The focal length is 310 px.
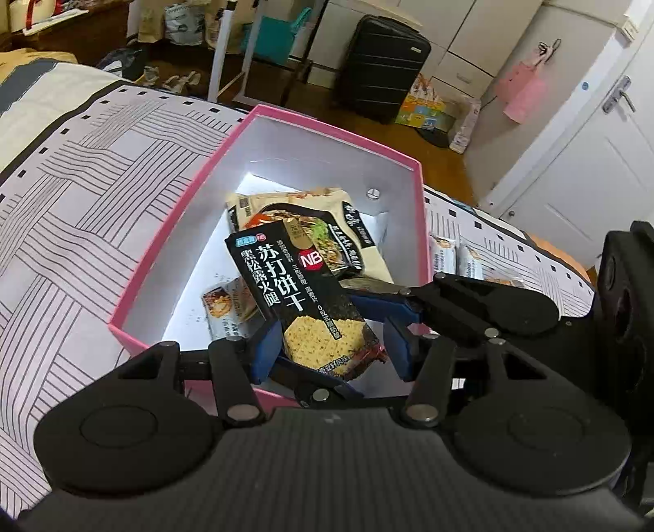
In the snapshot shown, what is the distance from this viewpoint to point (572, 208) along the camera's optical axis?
1187mm

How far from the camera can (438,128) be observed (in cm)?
166.9

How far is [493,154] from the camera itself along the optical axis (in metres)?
1.32

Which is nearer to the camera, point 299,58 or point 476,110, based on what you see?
point 299,58

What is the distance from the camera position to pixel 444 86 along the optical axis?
145.9 cm

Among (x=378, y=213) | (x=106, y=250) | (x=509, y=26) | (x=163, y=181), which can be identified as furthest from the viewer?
(x=509, y=26)

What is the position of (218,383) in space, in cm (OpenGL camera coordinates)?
(-2.9, -3.4, -7.0)

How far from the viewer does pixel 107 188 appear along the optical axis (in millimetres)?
293

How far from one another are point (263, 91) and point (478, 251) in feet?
3.82

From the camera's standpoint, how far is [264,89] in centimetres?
119.8

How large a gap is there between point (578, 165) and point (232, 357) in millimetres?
1554

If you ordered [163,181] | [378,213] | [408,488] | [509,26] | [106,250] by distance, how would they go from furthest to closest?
[509,26], [378,213], [163,181], [106,250], [408,488]

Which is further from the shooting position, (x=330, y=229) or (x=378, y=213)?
(x=378, y=213)

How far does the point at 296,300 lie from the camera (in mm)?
176

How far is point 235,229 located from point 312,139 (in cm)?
13.5

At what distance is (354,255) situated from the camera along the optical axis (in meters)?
0.28

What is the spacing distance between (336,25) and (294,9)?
251 mm

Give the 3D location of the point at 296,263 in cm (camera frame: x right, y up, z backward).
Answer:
(-2.1, -0.7, -19.2)

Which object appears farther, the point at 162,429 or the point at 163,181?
the point at 163,181

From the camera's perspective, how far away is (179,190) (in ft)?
1.06

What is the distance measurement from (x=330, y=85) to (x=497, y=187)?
1.03m

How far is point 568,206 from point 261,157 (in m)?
1.54

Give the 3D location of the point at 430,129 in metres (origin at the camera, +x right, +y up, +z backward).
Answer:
(0.586, 0.722, -1.627)
